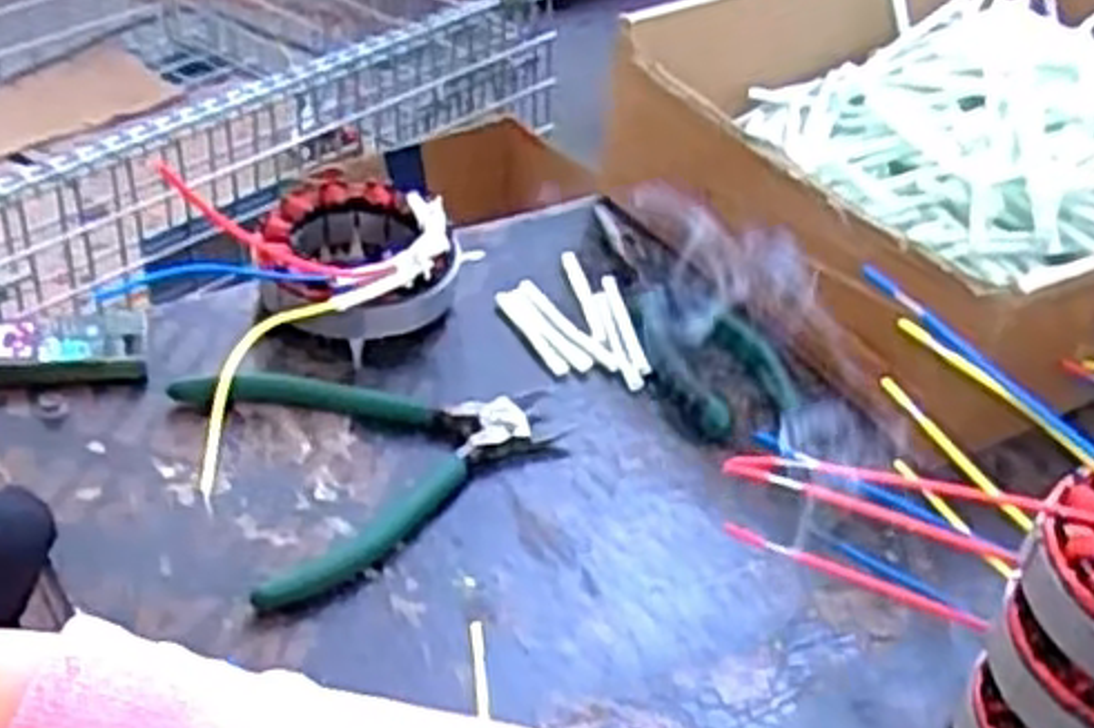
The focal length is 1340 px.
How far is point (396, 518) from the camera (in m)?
0.501
